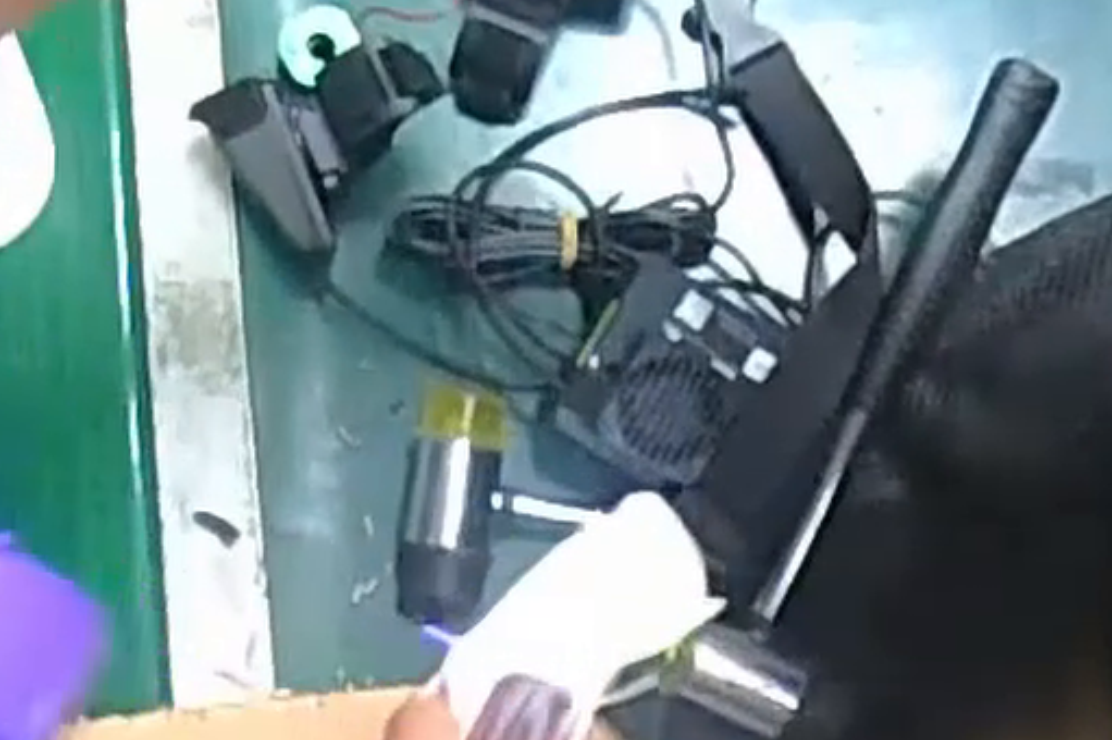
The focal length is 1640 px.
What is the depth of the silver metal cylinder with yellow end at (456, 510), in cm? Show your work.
Edges: (469, 386), (431, 631)
Physical span: about 9.4 cm
Apparent span = sqrt((469 - 431)^2 + (631 - 386)^2) = 248 px
Distance = focal length * physical span / apparent span = 1640 * 9.4 / 248 = 62.2 cm
